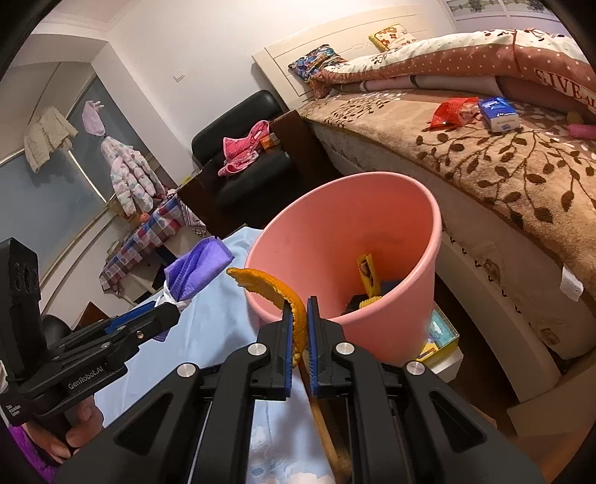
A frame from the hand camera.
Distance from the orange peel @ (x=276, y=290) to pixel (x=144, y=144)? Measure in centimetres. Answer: It comes to 230.9 centimetres.
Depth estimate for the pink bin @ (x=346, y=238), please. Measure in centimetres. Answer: It's roughly 36.0 centimetres from the lens.
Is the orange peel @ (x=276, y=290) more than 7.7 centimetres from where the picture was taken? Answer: Yes.
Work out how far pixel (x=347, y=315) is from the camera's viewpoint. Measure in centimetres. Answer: About 15.3 centimetres.
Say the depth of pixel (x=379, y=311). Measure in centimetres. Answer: It's 14.8 centimetres away.
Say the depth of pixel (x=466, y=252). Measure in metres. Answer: 0.348 metres from the camera.
